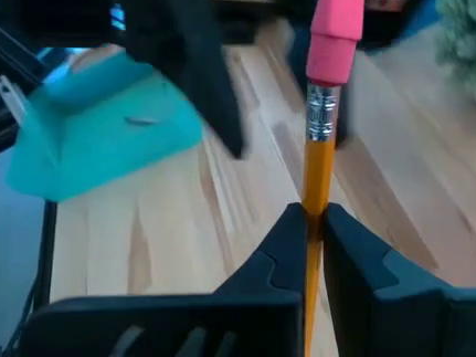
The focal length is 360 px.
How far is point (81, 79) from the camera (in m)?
0.547
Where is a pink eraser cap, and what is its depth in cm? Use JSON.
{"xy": [336, 27], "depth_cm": 7.9}
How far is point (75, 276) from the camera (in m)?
0.415
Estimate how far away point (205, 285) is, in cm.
35.9
